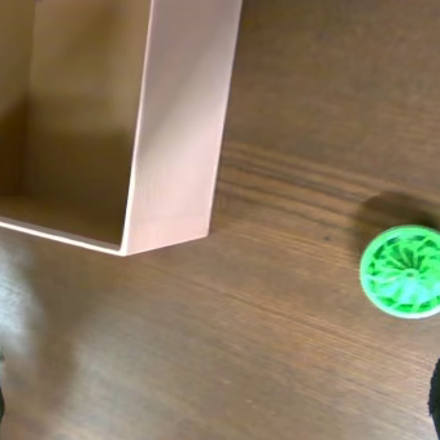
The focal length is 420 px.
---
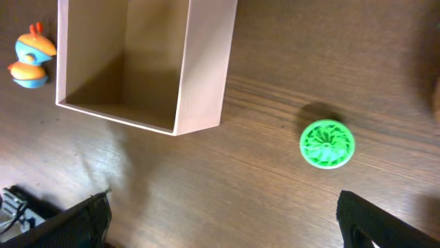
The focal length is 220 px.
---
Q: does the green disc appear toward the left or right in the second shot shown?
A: right
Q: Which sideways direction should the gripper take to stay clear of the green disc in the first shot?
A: left
